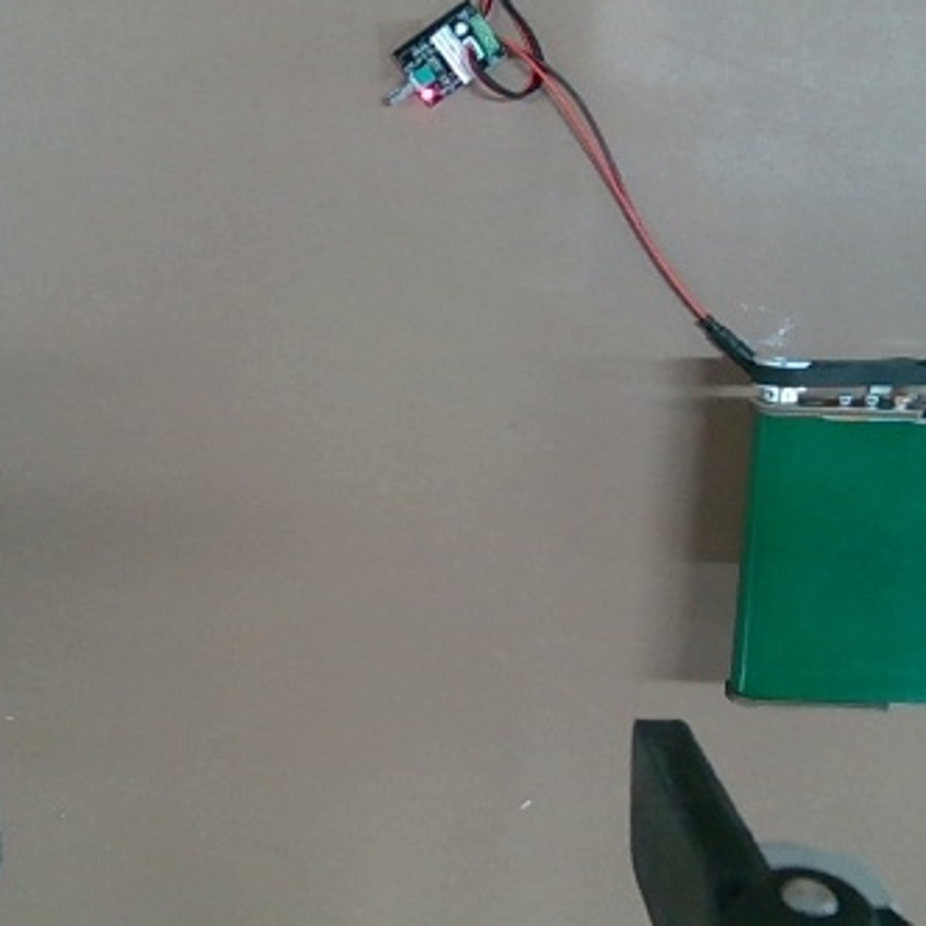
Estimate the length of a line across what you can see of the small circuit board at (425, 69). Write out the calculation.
Real size ≈ 6.4 cm
Edges: (388, 96), (489, 26)
Size in the image = sqrt((489 - 388)^2 + (96 - 26)^2) = 123 px
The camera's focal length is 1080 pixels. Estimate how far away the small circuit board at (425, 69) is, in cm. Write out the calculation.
Depth = focal length * real size / size in the image = 1080 * 6.4 / 123 = 56.2 cm
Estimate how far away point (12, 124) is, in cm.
57.8
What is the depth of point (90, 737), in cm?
62.4
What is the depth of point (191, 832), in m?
0.633
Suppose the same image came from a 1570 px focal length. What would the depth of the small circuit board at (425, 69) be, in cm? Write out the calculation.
Depth = focal length * real size / size in the image = 1570 * 6.4 / 123 = 81.7 cm
